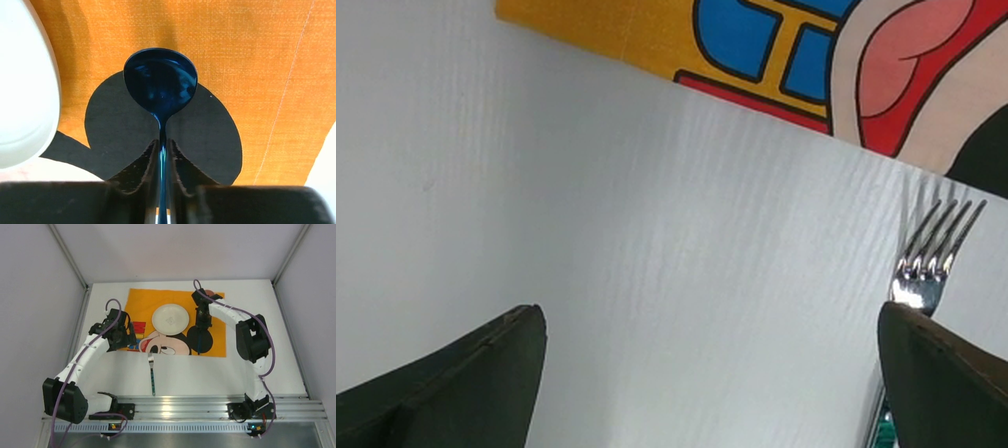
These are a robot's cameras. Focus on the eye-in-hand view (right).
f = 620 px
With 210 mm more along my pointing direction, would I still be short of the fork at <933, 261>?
no
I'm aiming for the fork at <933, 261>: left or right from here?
right
